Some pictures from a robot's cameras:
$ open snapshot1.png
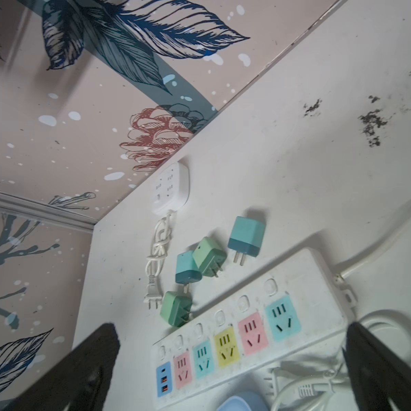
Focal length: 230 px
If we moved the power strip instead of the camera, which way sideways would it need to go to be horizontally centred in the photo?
left
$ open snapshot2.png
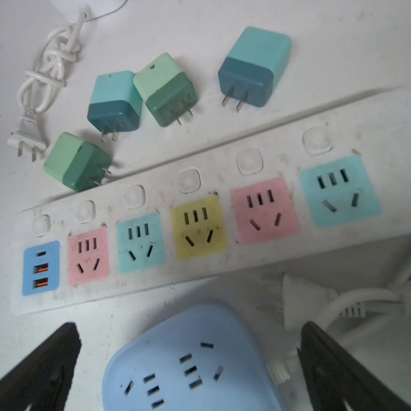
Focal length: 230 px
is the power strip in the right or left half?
right
